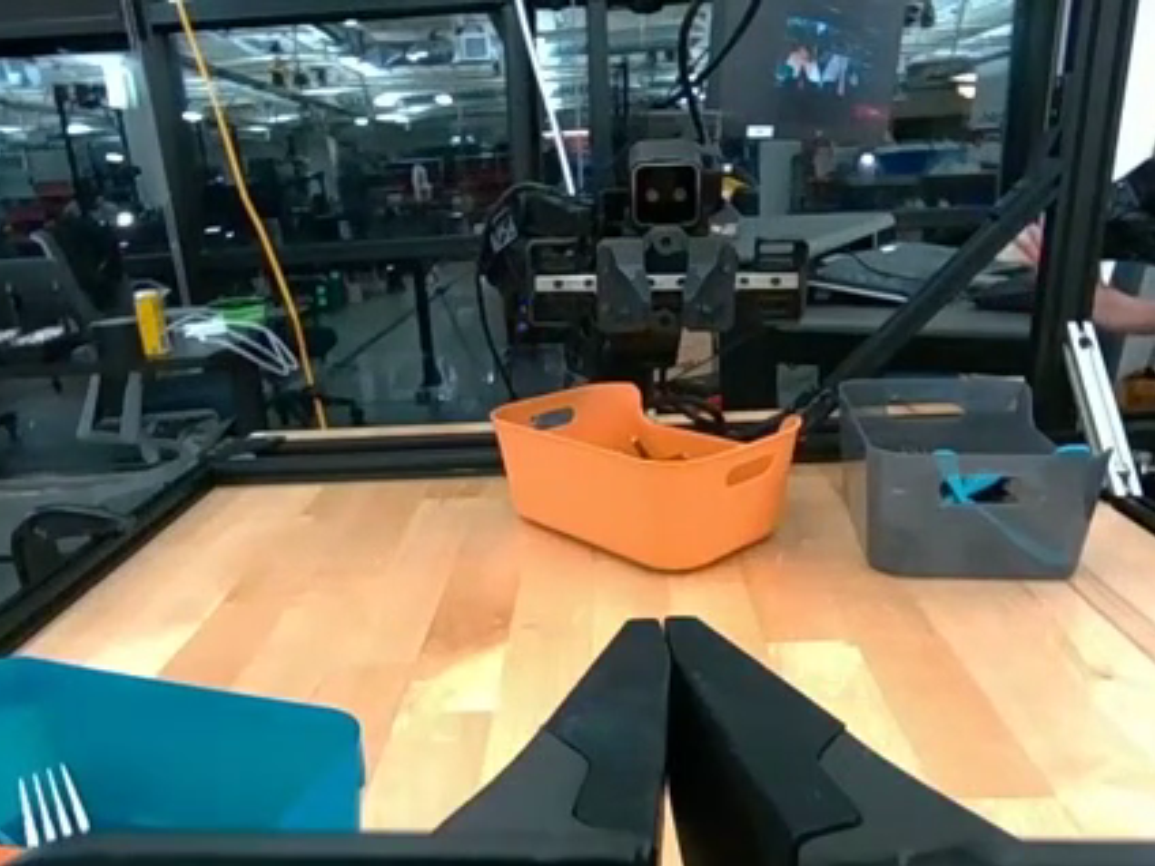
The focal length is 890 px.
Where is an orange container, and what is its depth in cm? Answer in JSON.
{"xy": [660, 491], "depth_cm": 53.0}
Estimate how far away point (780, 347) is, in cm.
108.3
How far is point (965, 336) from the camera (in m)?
0.934
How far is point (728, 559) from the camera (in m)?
0.577
